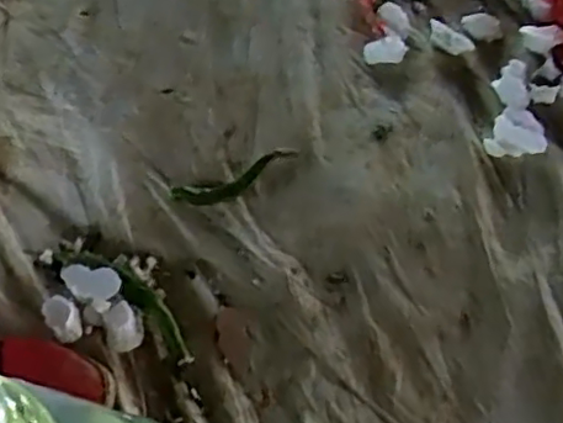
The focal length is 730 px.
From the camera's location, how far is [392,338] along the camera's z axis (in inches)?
30.03

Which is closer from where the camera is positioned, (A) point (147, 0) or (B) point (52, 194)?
(B) point (52, 194)

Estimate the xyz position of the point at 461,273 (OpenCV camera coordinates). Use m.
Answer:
(0.187, 0.064, 0.756)

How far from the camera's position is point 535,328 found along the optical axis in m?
0.736

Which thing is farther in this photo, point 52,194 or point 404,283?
point 52,194

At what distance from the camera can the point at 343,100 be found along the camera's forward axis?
2.780ft

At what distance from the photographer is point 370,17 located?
36.49 inches

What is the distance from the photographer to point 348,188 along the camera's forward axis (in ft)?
2.685

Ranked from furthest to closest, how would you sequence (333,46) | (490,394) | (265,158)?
(333,46)
(265,158)
(490,394)

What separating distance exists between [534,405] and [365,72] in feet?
1.399

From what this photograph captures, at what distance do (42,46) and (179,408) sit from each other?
1.643 feet

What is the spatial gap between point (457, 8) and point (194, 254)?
46.3cm

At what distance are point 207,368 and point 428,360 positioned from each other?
22.4 cm

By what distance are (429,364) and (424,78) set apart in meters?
0.345

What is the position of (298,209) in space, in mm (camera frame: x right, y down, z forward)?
(19, -3, 802)

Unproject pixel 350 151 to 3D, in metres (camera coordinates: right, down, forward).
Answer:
(0.079, -0.069, 0.834)

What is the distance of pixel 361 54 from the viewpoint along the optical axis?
903mm

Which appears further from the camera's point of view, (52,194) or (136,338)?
(52,194)

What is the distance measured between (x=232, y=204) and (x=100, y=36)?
12.52 inches

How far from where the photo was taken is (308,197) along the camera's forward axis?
80.9 centimetres

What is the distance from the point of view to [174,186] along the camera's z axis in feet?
2.762

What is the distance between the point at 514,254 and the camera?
757 mm

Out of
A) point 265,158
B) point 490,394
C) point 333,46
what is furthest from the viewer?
point 333,46
